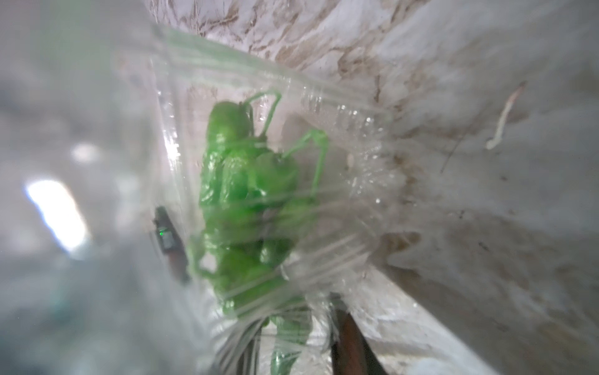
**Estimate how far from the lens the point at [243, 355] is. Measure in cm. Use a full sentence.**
The point at [243, 355] is at a depth of 6.4 cm.

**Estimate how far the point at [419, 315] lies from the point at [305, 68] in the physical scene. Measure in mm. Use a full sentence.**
The actual distance between the point at [305, 68] and the point at [419, 315] is close to 131 mm.

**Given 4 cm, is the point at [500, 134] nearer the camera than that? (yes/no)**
no

